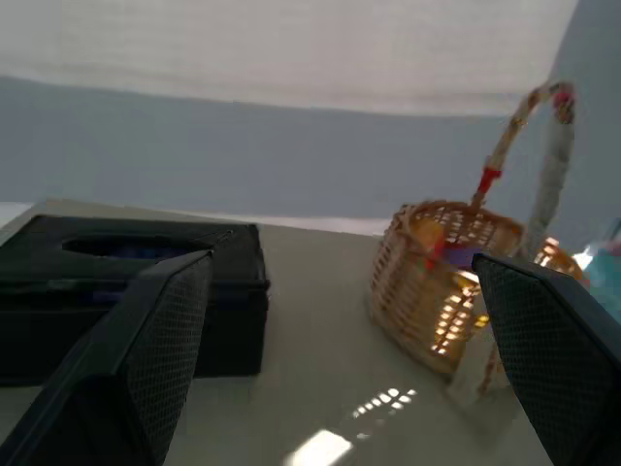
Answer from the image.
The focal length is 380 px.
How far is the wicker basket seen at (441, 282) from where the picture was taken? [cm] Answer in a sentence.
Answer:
The wicker basket seen at (441, 282) is at a depth of 31.1 centimeters.
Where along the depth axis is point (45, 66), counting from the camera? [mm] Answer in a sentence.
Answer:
From where the picture was taken, point (45, 66) is about 619 millimeters away.
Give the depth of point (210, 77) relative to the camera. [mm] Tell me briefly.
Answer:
The range from the camera to point (210, 77) is 641 millimeters.
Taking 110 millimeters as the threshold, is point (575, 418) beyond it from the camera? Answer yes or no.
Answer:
no
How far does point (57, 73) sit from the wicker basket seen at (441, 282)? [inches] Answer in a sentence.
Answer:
The actual distance between the wicker basket seen at (441, 282) and point (57, 73) is close to 26.8 inches.
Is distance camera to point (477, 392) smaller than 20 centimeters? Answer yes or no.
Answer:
no
